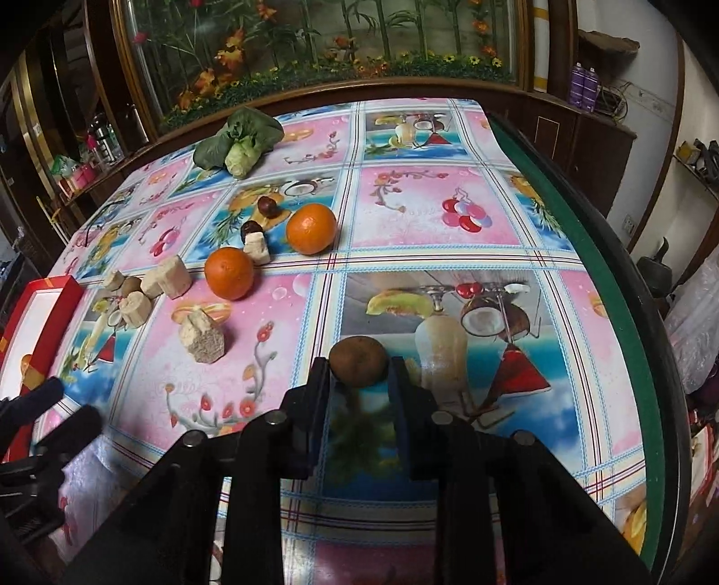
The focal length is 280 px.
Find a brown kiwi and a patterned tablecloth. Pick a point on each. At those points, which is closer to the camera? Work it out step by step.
Brown kiwi: pixel (358, 361), depth ≈ 11.2 cm
Patterned tablecloth: pixel (450, 216), depth ≈ 19.6 cm
Compare the depths: 11.2 < 19.6
Closer to the camera: brown kiwi
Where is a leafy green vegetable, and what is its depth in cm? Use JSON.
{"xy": [240, 139], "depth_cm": 28.5}
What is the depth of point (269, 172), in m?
0.293
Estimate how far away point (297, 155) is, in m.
0.314
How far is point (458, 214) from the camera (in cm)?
19.6
